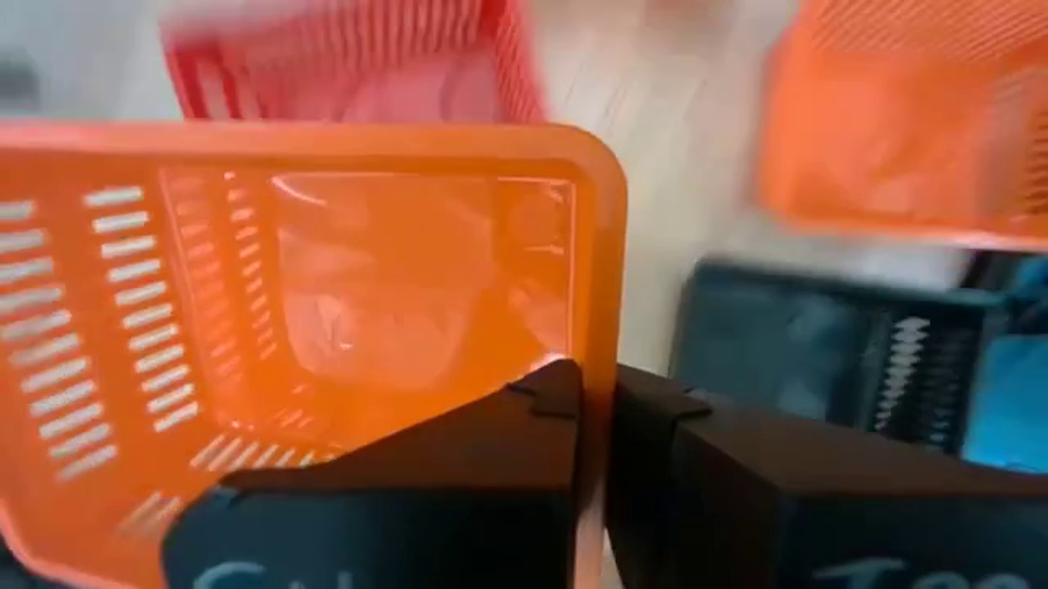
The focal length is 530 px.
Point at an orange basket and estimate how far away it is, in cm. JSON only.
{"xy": [907, 100], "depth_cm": 32.3}
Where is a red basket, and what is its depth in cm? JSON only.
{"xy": [372, 59], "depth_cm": 28.6}
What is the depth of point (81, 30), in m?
0.28
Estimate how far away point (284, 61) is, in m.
0.27
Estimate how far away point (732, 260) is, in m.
0.34
